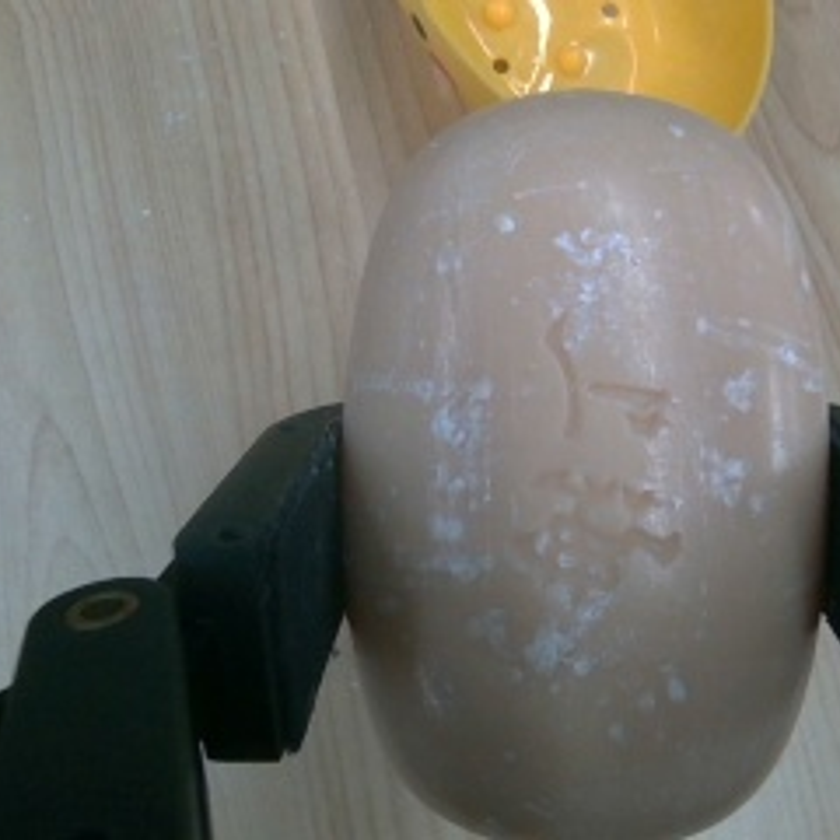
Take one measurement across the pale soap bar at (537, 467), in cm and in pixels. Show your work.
Physical size ≈ 4.9 cm
Edges: (344, 467), (824, 467)
Size in the image = 824 - 344 = 480 px
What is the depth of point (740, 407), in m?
0.07
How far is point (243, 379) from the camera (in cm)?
19.4
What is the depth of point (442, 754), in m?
0.07
